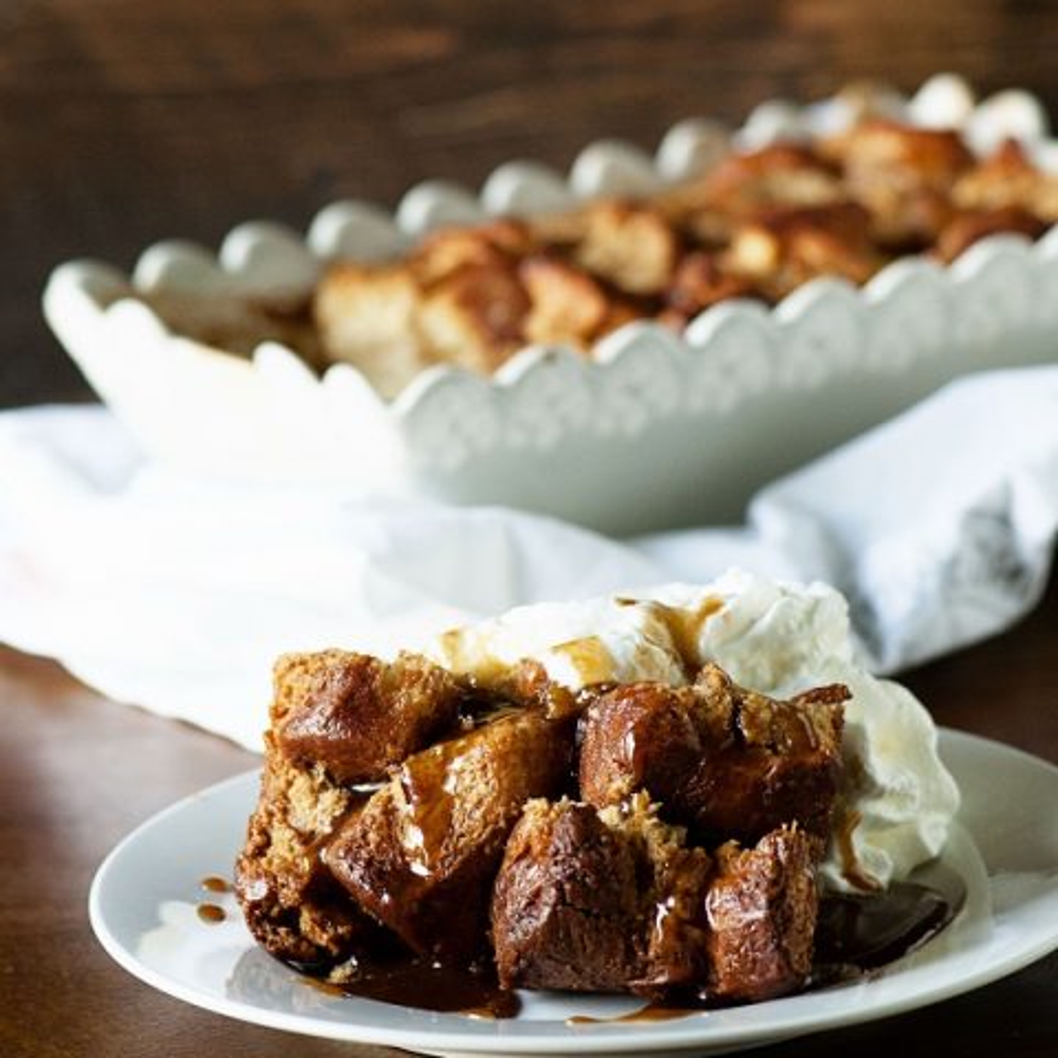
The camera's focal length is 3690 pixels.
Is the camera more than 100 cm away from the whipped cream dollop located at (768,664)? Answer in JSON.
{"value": false}

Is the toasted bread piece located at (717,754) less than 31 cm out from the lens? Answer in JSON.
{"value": false}

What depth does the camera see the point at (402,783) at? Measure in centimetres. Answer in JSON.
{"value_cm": 63}

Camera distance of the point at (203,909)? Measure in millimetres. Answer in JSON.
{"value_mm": 650}

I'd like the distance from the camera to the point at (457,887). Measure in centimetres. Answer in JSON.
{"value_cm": 62}

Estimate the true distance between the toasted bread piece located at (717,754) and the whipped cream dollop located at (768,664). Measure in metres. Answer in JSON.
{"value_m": 0.04}

